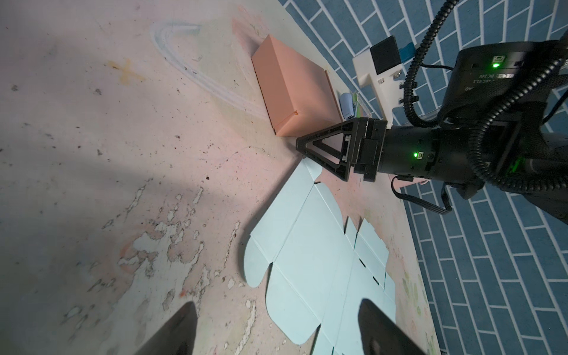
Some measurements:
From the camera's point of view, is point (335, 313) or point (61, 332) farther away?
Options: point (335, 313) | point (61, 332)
point (335, 313)
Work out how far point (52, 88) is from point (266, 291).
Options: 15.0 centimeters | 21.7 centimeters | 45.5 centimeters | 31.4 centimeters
21.7 centimeters
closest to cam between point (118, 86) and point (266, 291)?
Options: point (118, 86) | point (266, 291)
point (118, 86)
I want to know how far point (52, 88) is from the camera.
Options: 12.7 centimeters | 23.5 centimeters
12.7 centimeters
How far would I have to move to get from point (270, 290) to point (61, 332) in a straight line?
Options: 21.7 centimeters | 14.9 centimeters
14.9 centimeters
